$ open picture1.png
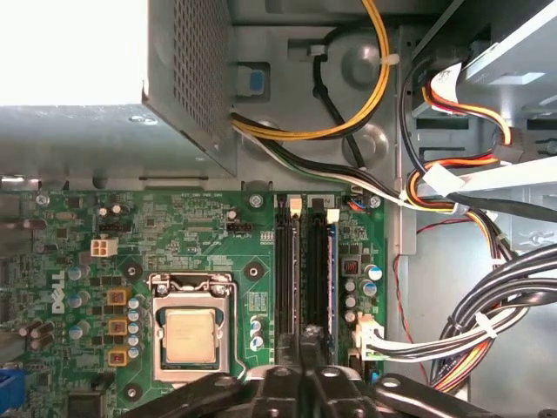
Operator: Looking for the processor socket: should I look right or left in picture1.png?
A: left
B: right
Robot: A
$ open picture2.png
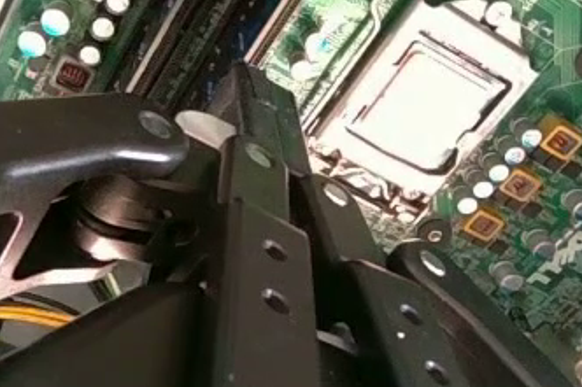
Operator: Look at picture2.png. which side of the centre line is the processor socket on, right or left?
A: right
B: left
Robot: A
